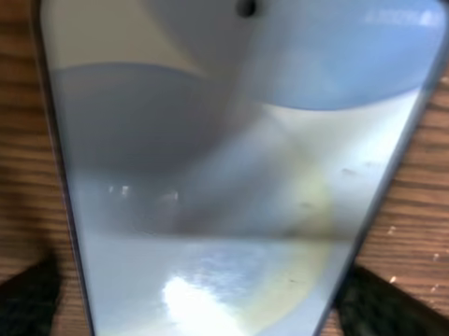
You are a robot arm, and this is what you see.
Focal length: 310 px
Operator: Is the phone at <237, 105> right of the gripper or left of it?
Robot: right
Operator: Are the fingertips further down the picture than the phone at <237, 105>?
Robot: yes
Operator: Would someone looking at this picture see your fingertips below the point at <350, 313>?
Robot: no
